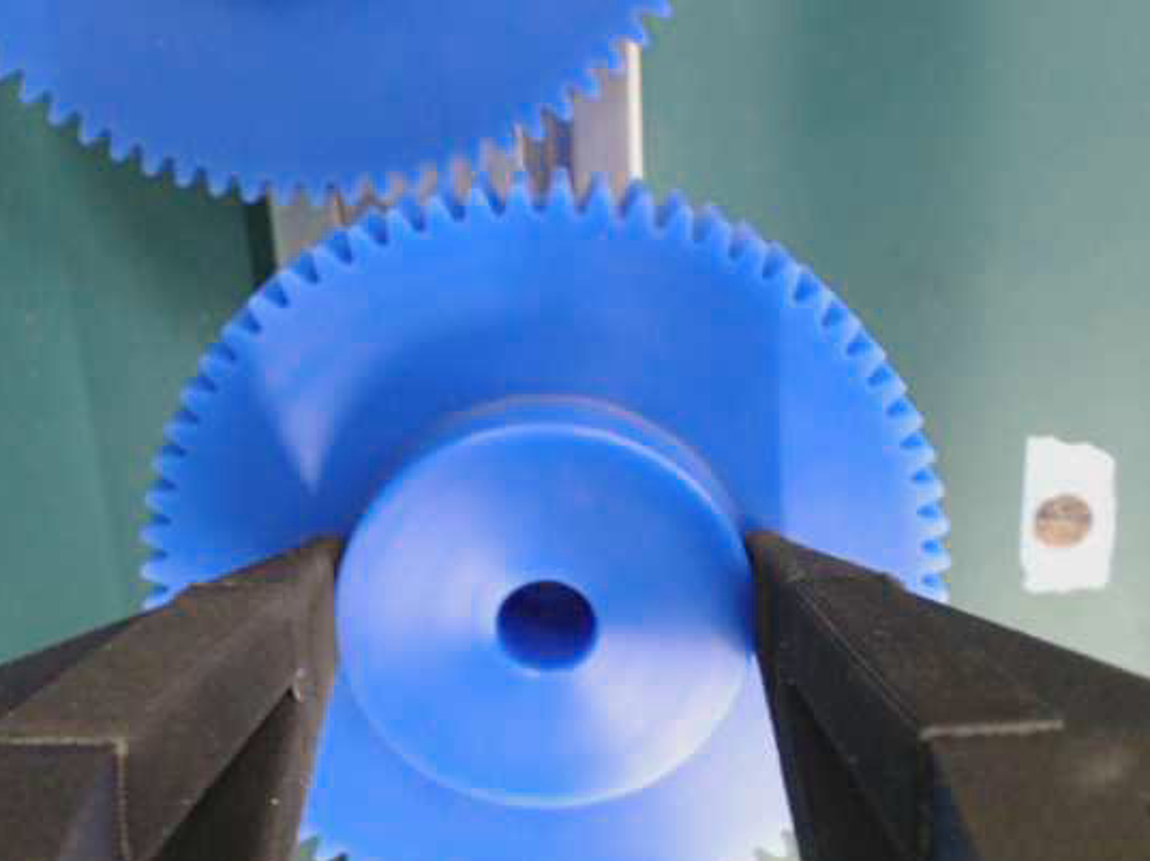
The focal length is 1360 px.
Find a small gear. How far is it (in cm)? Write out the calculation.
Location: (545, 622)
Edges: (353, 230), (763, 847)
Apparent size = sqrt((763 - 353)^2 + (847 - 230)^2) = 741 px
Real size ≈ 9.2 cm
Distance from the camera = focal length * real size / apparent size = 1360 * 9.2 / 741 = 16.9 cm
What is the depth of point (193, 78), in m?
0.192
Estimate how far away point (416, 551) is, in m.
0.152
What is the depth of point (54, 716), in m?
0.100
